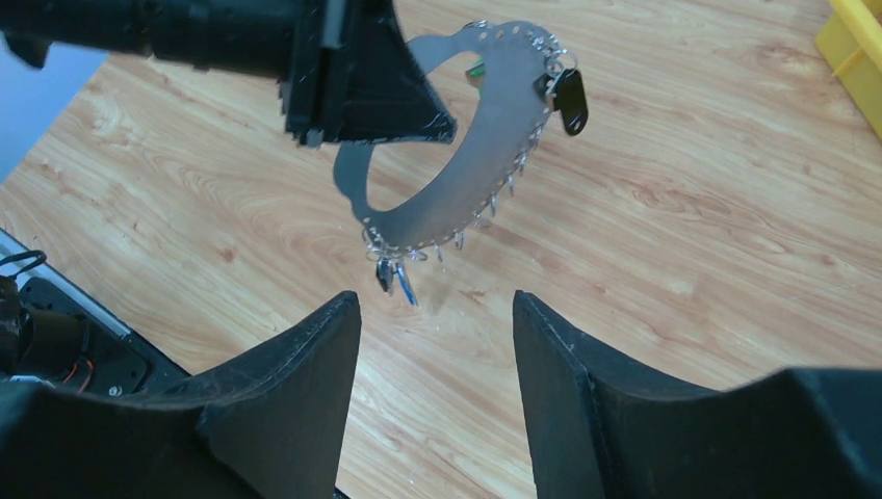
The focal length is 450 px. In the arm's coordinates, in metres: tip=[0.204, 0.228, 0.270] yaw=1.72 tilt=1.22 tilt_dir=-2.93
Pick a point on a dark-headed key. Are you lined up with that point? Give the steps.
Dark-headed key: at (570, 99)
Spot straight below the gripper: (483, 364)
Gap right in the picture ≈ 0.072 m
Gap up in the picture ≈ 0.143 m
Picture right, in the arm's axes = (cos(yaw), sin(yaw)) = (cos(1.72), sin(1.72)) = (-0.149, 0.989)
Picture up, in the arm's axes = (-sin(yaw), cos(yaw)) = (-0.989, -0.149)
Move = gap right · picture right + gap up · picture up = 0.072 · (-0.149, 0.989) + 0.143 · (-0.989, -0.149) = (-0.152, 0.050) m
New position = tip + move = (0.204, 0.228) + (-0.152, 0.050) = (0.052, 0.278) m
Distance to move = √((-0.152)² + 0.050²) = 0.160 m
Lined up (within 0.02 m)? 0.160 ≥ 0.02, so no
